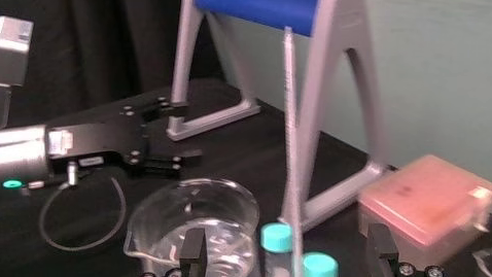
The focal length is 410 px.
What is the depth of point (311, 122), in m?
0.397
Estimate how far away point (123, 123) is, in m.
0.436
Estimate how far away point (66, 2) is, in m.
1.095
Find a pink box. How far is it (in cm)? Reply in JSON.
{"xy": [434, 204], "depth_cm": 39.0}
